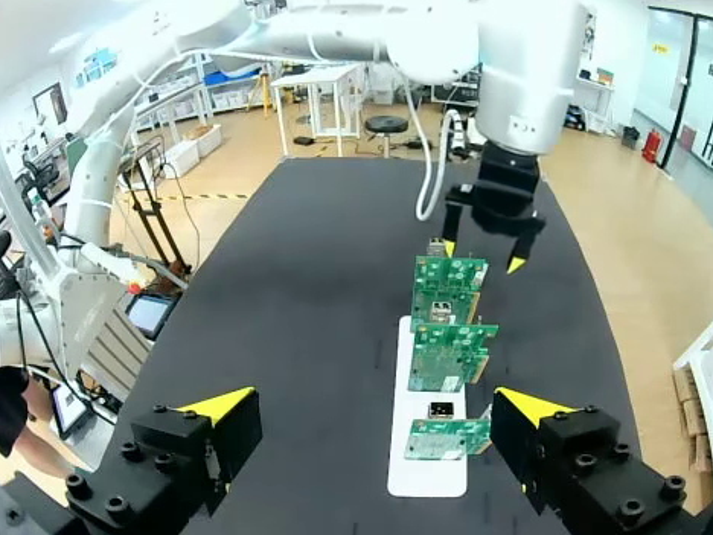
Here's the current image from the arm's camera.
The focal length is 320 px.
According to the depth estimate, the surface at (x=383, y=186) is 671 mm from the camera.
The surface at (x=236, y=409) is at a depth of 96 mm.
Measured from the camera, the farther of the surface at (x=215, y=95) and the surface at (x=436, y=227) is the surface at (x=215, y=95).
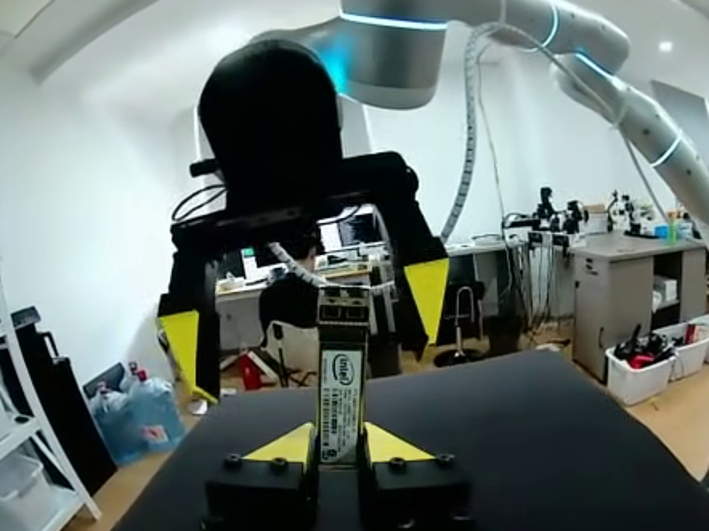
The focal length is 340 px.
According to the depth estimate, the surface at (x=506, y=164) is 2762 mm from the camera.
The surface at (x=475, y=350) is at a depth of 2326 mm.
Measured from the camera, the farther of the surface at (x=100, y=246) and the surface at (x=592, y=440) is the surface at (x=100, y=246).
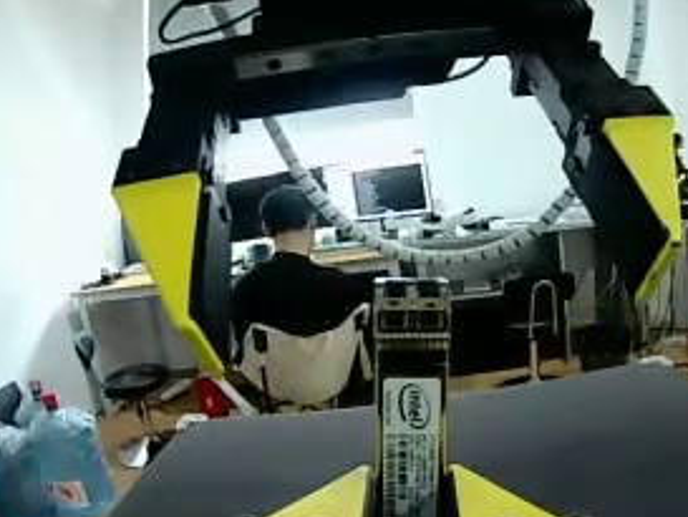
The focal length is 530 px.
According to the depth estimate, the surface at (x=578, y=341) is 2467 mm from the camera.
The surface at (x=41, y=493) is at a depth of 1634 mm.
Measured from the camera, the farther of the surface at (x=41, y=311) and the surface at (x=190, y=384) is the surface at (x=190, y=384).
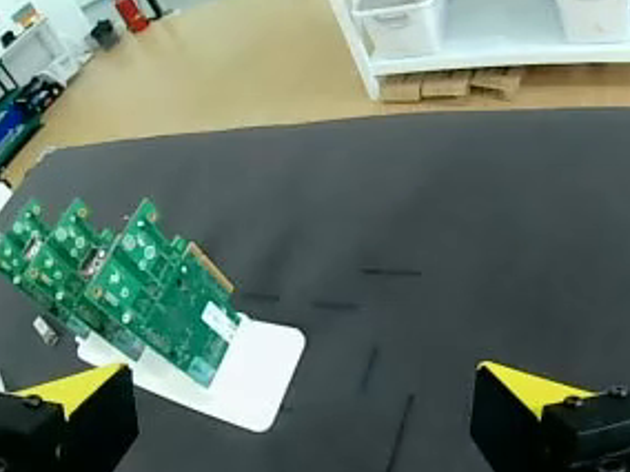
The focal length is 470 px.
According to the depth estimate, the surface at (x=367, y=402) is 279 mm from the camera.
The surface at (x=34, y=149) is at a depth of 3207 mm.
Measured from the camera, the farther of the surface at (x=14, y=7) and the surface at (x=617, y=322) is the surface at (x=14, y=7).
